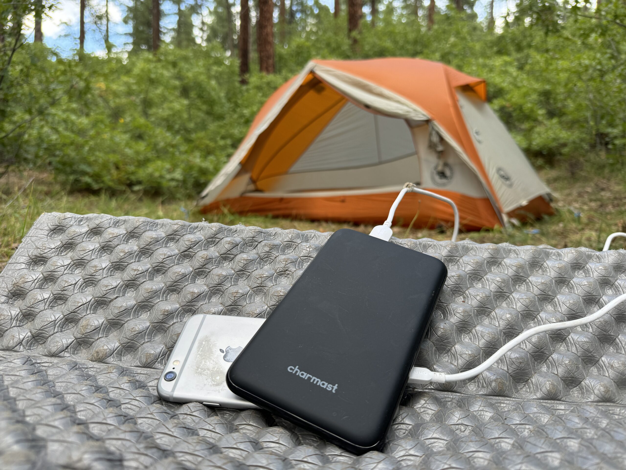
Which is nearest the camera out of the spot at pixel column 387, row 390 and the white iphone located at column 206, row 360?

The spot at pixel column 387, row 390.

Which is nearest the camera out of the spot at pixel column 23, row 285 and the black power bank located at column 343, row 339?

The black power bank located at column 343, row 339.

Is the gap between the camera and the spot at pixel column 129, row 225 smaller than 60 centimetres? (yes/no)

Yes.

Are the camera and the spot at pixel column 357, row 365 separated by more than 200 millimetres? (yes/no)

Yes.

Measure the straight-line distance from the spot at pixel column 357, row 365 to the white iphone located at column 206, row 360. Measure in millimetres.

92 millimetres.

